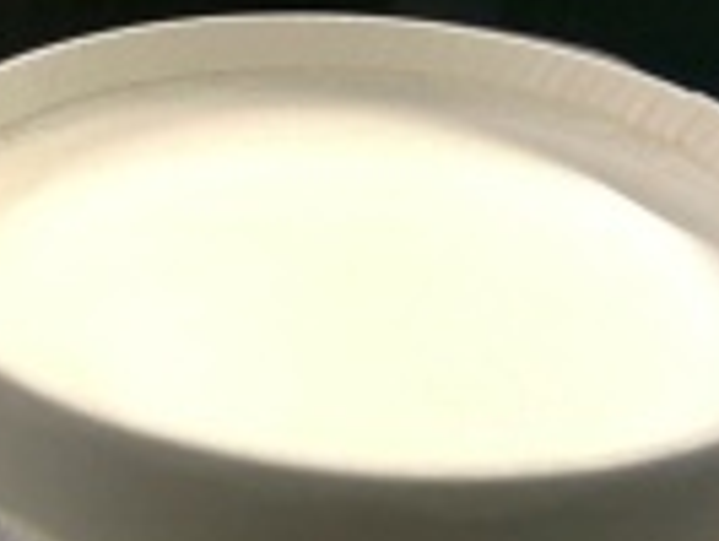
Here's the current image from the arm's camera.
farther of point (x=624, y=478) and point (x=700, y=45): point (x=700, y=45)
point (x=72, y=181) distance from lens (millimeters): 79
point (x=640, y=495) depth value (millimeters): 57
